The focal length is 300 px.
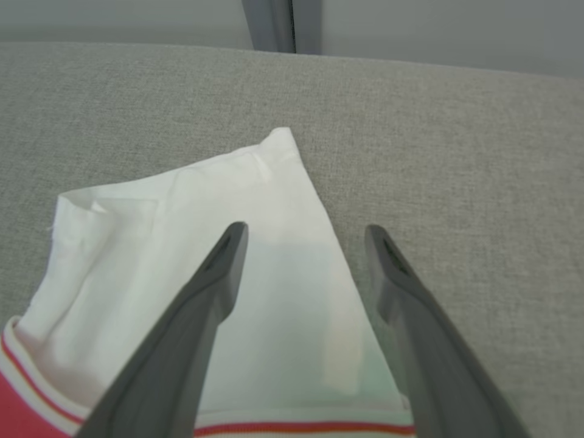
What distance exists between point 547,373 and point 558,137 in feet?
0.377

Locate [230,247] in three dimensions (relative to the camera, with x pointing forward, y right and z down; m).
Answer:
(0.094, -0.019, 0.009)

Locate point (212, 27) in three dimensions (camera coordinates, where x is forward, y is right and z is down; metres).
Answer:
(0.438, -0.117, -0.283)

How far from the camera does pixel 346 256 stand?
4.98 inches

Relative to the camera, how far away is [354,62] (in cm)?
17.2

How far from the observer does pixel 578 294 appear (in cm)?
11.4

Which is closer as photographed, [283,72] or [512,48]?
[283,72]

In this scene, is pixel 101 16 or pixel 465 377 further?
pixel 101 16

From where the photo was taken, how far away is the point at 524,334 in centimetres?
11.1

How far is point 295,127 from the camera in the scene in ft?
0.502

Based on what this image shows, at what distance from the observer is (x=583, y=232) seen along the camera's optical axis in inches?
4.80

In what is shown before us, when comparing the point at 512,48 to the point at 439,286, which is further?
the point at 512,48

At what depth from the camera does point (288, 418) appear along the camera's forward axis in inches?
4.16

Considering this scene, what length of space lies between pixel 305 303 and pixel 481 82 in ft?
0.515

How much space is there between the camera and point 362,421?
10.2 centimetres

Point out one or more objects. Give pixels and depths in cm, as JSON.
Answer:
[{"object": "grey wall", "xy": [468, 30], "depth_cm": 37.5}, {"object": "sleeve", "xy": [165, 244], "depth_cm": 13.1}]

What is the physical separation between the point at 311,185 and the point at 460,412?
0.103 meters

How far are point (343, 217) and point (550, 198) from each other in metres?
0.097
